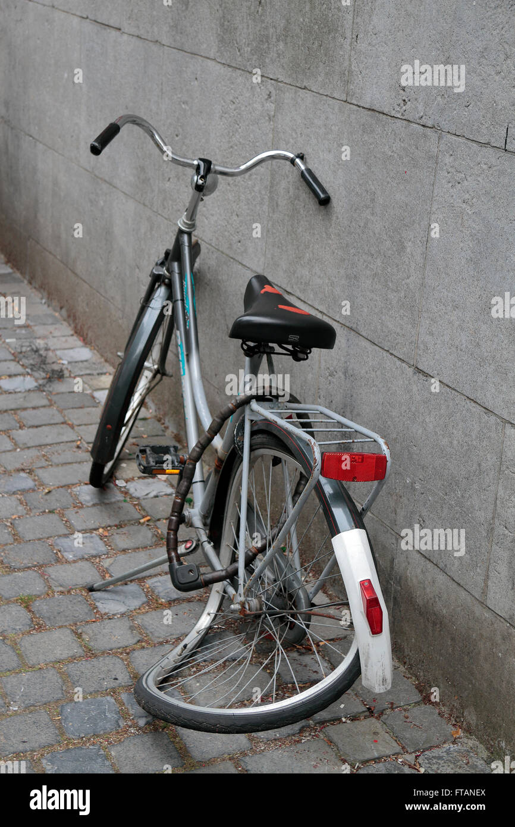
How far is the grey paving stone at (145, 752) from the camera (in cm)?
307.6
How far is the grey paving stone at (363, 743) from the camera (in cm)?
319.7
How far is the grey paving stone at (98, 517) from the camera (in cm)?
455.5
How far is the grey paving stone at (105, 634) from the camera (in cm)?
369.9
